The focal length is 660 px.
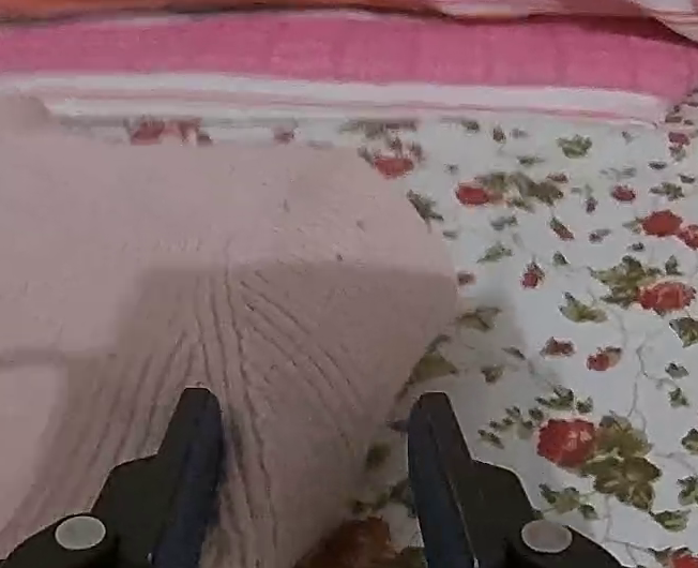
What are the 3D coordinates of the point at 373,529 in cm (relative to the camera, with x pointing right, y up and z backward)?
(0.6, -5.8, -14.8)

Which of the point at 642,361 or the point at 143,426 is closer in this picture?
the point at 143,426

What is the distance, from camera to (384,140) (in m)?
0.299

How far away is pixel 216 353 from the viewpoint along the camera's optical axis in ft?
0.472

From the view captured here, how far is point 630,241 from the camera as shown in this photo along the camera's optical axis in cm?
23.5

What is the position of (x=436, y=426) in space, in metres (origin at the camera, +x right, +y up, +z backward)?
(0.015, -0.024, -0.108)

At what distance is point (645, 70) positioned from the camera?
0.322 metres

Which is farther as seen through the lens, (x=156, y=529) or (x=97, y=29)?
(x=97, y=29)

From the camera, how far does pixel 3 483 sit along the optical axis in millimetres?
117

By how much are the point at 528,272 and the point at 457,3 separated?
19.7 cm

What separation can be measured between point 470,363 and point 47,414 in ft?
0.384

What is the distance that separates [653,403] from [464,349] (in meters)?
0.059

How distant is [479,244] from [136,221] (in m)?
0.121

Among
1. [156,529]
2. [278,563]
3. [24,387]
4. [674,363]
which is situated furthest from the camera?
[674,363]

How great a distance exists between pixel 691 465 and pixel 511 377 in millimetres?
58

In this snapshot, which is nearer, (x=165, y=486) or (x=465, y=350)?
(x=165, y=486)

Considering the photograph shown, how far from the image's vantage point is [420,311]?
16.8 cm

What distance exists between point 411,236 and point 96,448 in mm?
101

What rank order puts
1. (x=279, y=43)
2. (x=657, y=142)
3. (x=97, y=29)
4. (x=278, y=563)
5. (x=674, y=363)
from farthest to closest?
(x=97, y=29), (x=279, y=43), (x=657, y=142), (x=674, y=363), (x=278, y=563)

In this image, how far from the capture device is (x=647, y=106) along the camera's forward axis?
0.311m

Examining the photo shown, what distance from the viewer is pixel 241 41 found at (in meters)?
0.362

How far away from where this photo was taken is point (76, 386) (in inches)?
5.42

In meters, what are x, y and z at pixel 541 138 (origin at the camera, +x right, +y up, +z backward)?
(0.090, 0.067, -0.295)
